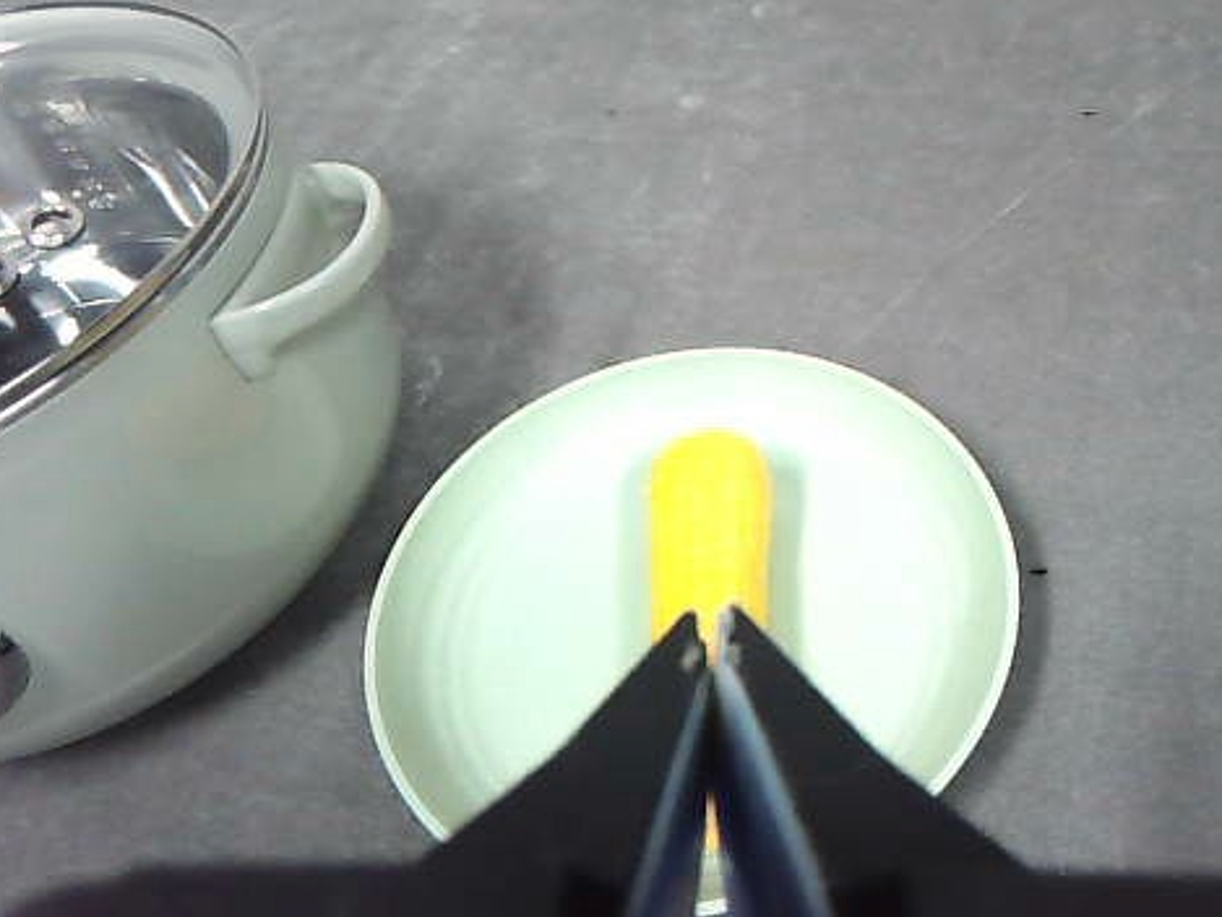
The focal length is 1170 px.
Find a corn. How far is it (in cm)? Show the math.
Pixel: (715, 519)
Edge pixels: (650, 534), (772, 534)
Size in pixels = 772 - 650 = 122 px
Real size ≈ 3.8 cm
Distance from the camera = focal length * real size / size in pixels = 1170 * 3.8 / 122 = 36.4 cm
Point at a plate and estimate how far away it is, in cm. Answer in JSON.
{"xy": [485, 603], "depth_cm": 39.2}
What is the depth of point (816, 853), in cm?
8.0
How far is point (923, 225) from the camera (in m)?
0.491
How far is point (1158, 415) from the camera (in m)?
0.406
